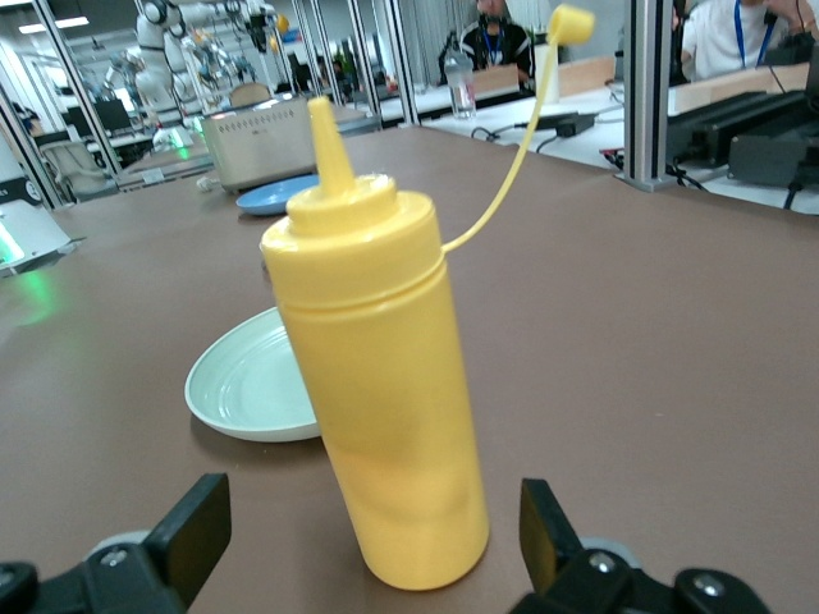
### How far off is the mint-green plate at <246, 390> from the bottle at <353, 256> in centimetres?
27.0 centimeters

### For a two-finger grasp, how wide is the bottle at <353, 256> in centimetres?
5.7 centimeters

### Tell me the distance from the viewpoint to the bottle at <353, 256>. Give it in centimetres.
14.4 centimeters

